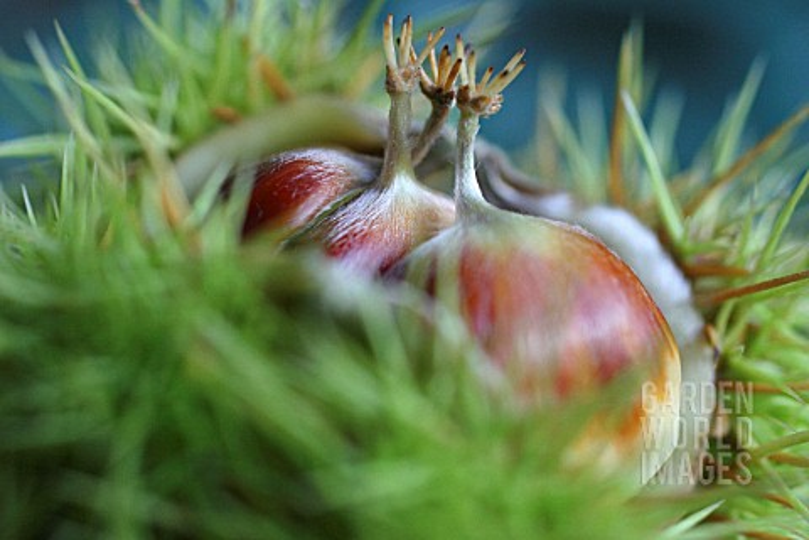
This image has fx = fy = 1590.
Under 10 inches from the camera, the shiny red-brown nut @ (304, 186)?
yes
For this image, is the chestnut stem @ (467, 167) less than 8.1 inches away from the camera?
yes
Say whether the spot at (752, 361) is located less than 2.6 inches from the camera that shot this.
no
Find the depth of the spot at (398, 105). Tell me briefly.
Somewhere near 5.2 inches.
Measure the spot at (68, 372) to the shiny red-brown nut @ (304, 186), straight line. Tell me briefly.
Roughly 1.4 inches in a straight line.
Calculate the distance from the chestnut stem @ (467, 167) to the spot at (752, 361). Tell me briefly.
Just about 1.4 inches.
